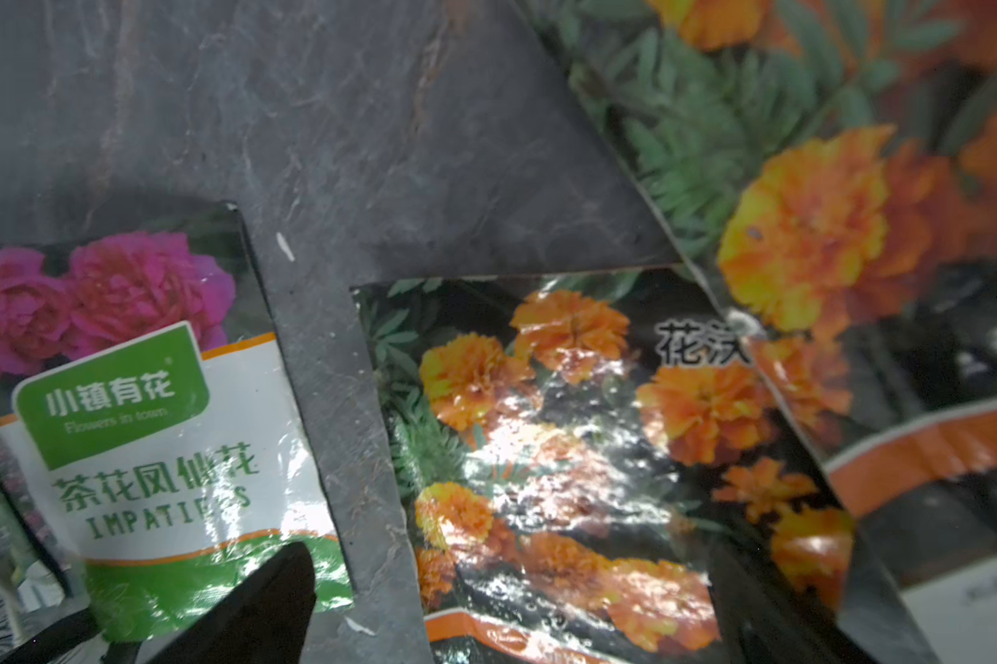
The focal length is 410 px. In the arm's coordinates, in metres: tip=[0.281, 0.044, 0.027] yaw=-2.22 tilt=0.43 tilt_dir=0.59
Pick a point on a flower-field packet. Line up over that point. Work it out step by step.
Flower-field packet: at (112, 341)
Spot straight below the gripper: (545, 505)
Error right in the picture ≈ -0.146 m
Error up in the picture ≈ 0.030 m
Picture right, in the arm's axes = (cos(yaw), sin(yaw)) = (cos(-2.22), sin(-2.22)) = (-0.605, -0.797)
Picture up, in the arm's axes = (-sin(yaw), cos(yaw)) = (0.797, -0.605)
Move = error right × picture right + error up × picture up = -0.146 × (-0.605, -0.797) + 0.030 × (0.797, -0.605) = (0.112, 0.098) m
New position = tip + move = (0.281, 0.044) + (0.112, 0.098) = (0.393, 0.142) m
Length of the move = √(0.112² + 0.098²) = 0.149 m
Lined up to begin with (within 0.02 m)? 0.149 ≥ 0.02, so no
